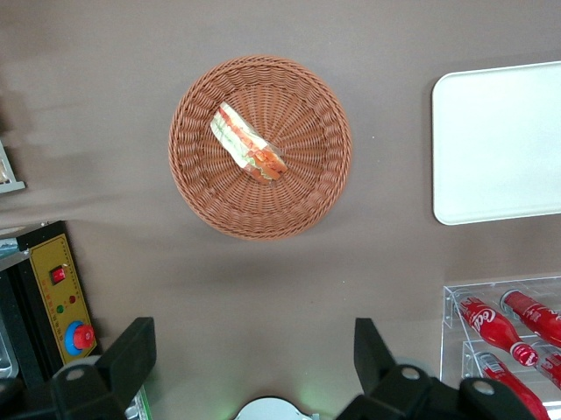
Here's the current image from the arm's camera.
the round brown wicker basket at (301, 196) depth (from camera) - 0.599 meters
camera depth of the surface at (63, 226) - 0.616 meters
3D dist the cream tray at (500, 140) to the surface at (340, 159) - 0.293 meters
estimated 3D distance, the round brown wicker basket at (301, 196) to the surface at (239, 395) - 0.442 meters
depth at the sandwich at (247, 143) - 0.481 meters
camera depth of the cream tray at (500, 140) - 0.593 meters
depth of the surface at (340, 159) - 0.554 meters
